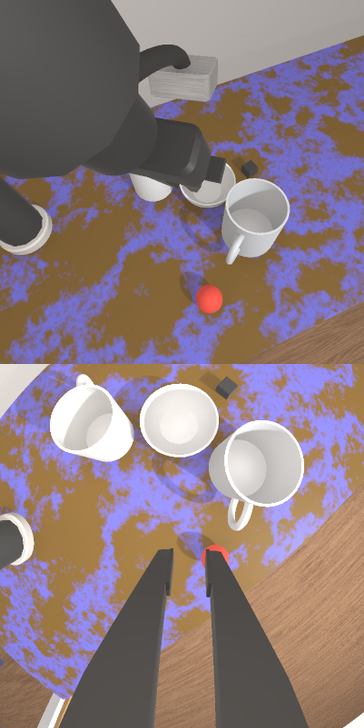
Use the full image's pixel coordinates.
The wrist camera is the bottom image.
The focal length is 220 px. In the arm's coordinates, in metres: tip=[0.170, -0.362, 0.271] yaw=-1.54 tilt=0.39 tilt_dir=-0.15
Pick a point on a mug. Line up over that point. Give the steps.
Mug: at (257, 467)
Where the gripper would land: (179, 506)
Gap right in the picture ≈ 0.112 m
Gap up in the picture ≈ 0.061 m
Picture right, in the arm's axes = (cos(yaw), sin(yaw)) = (cos(-1.54), sin(-1.54)) = (0.031, -1.000)
Picture up, in the arm's axes = (-sin(yaw), cos(yaw)) = (1.000, 0.031)
Move = gap right × picture right + gap up × picture up = 0.112 × (0.031, -1.000) + 0.061 × (1.000, 0.031) = (0.064, -0.110) m
Target = tip + move = (0.170, -0.362) + (0.064, -0.110) = (0.234, -0.472) m
Length of the move = √(0.064² + (-0.110)²) = 0.127 m
Lined up before the move (within 0.02 m)? 0.127 ≥ 0.02, so no
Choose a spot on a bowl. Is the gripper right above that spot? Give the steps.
Bowl: at (179, 420)
Where the gripper would land: (179, 506)
Gap right in the picture ≈ -0.004 m
Gap up in the picture ≈ 0.123 m
Picture right, in the arm's axes = (cos(yaw), sin(yaw)) = (cos(-1.54), sin(-1.54)) = (0.031, -1.000)
Picture up, in the arm's axes = (-sin(yaw), cos(yaw)) = (1.000, 0.031)
Move = gap right × picture right + gap up × picture up = -0.004 × (0.031, -1.000) + 0.123 × (1.000, 0.031) = (0.123, 0.008) m
Target = tip + move = (0.170, -0.362) + (0.123, 0.008) = (0.293, -0.354) m
Length of the move = √(0.123² + 0.008²) = 0.123 m
Lined up (within 0.02 m)? 0.123 ≥ 0.02, so no
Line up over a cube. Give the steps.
Cube: at (226, 388)
Where the gripper would land: (179, 506)
Gap right in the picture ≈ 0.059 m
Gap up in the picture ≈ 0.172 m
Picture right, in the arm's axes = (cos(yaw), sin(yaw)) = (cos(-1.54), sin(-1.54)) = (0.031, -1.000)
Picture up, in the arm's axes = (-sin(yaw), cos(yaw)) = (1.000, 0.031)
Move = gap right × picture right + gap up × picture up = 0.059 × (0.031, -1.000) + 0.172 × (1.000, 0.031) = (0.174, -0.054) m
Target = tip + move = (0.170, -0.362) + (0.174, -0.054) = (0.344, -0.416) m
Length of the move = √(0.174² + (-0.054)²) = 0.182 m
Lined up before the move (within 0.02 m)? 0.182 ≥ 0.02, so no
